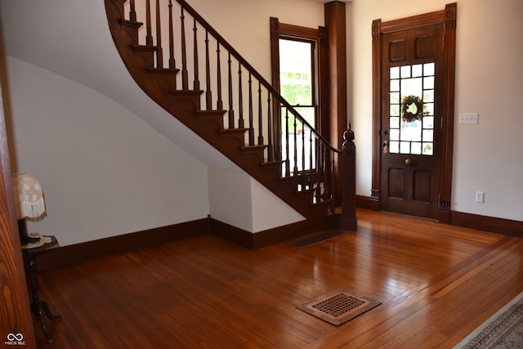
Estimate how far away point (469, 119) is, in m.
4.66
